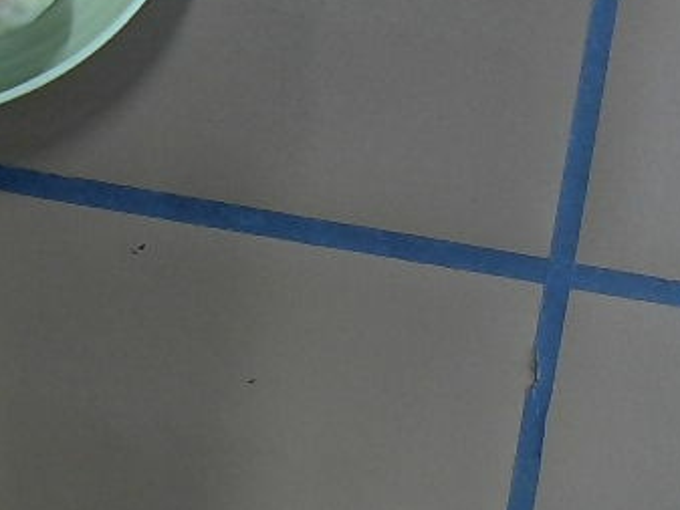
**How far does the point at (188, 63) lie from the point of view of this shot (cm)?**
~36.6 cm.

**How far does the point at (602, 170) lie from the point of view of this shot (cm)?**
~36.6 cm.

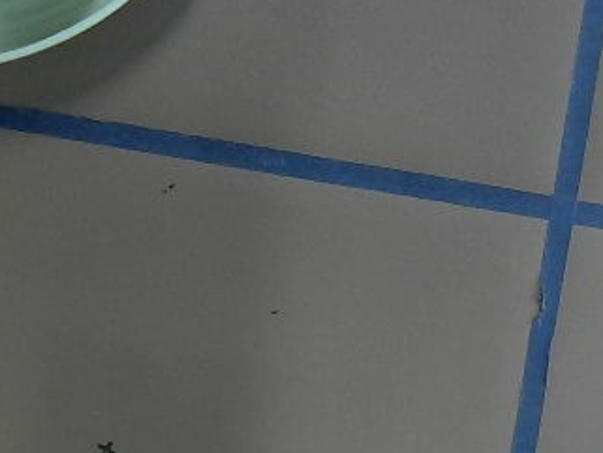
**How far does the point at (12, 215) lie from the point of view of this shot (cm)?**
~36.3 cm.

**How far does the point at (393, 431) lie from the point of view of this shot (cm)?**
~35.2 cm.

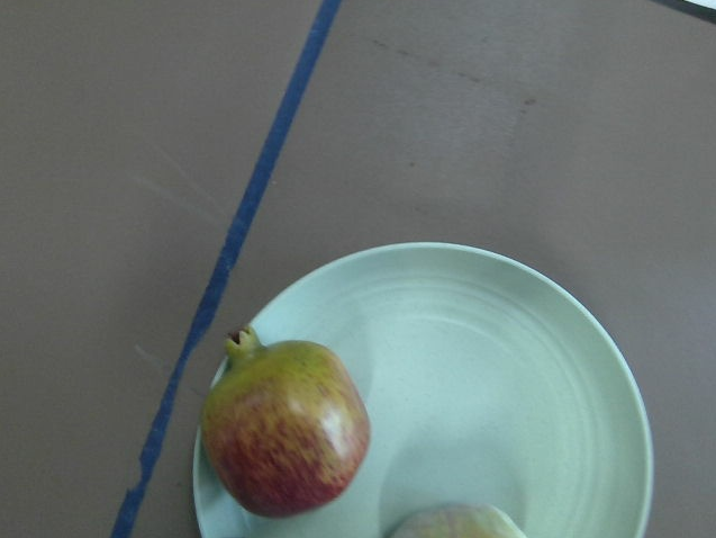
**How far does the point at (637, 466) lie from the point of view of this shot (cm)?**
~26.0 cm.

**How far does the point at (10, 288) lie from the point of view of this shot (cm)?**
~28.8 cm.

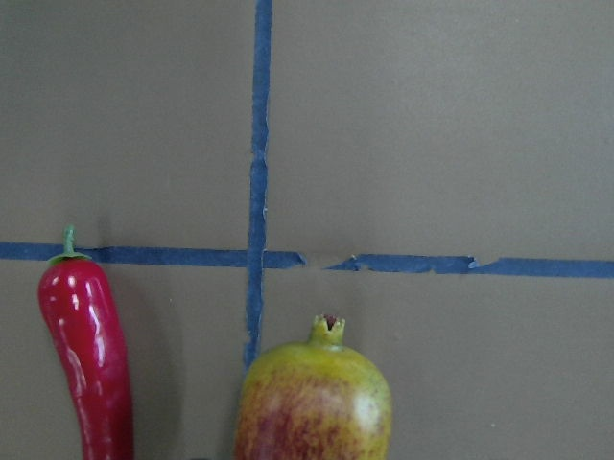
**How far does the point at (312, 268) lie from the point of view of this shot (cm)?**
~25.6 cm.

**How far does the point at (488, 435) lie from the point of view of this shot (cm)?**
~24.4 cm.

